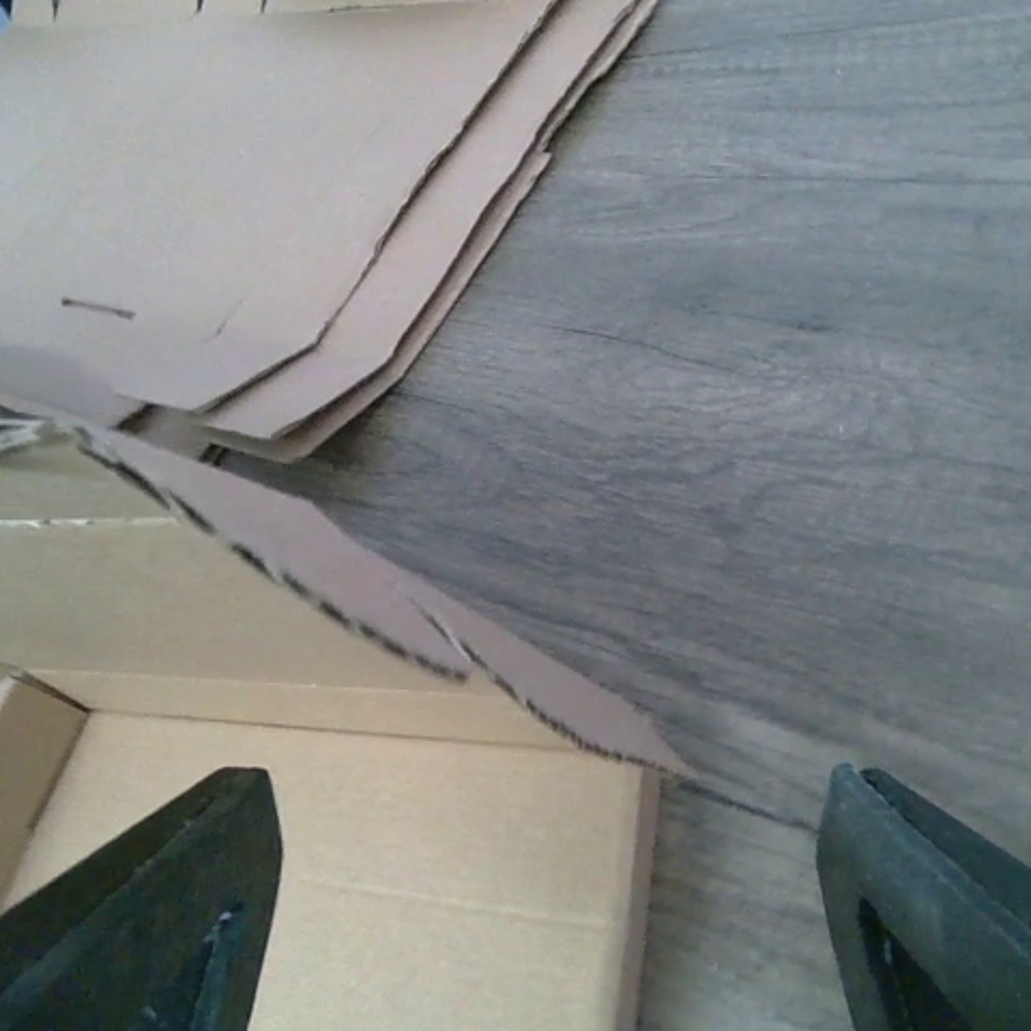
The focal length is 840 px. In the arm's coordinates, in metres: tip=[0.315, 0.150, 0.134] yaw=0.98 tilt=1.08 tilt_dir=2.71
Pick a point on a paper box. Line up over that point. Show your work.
Paper box: pixel (355, 699)
Spot straight below the gripper: (699, 966)
Gap right in the image ≈ -0.077 m
Gap up in the image ≈ 0.059 m
Image right, in the arm's axes = (cos(yaw), sin(yaw)) = (cos(0.98), sin(0.98)) = (0.557, 0.830)
Image up, in the arm's axes = (-sin(yaw), cos(yaw)) = (-0.830, 0.557)
Move = gap right · image right + gap up · image up = -0.077 · (0.557, 0.830) + 0.059 · (-0.830, 0.557) = (-0.092, -0.031) m
Target = tip + move = (0.315, 0.150) + (-0.092, -0.031) = (0.223, 0.119) m
Distance to move = √((-0.092)² + (-0.031)²) = 0.097 m
Lined up to begin with (within 0.02 m)? 0.097 ≥ 0.02, so no
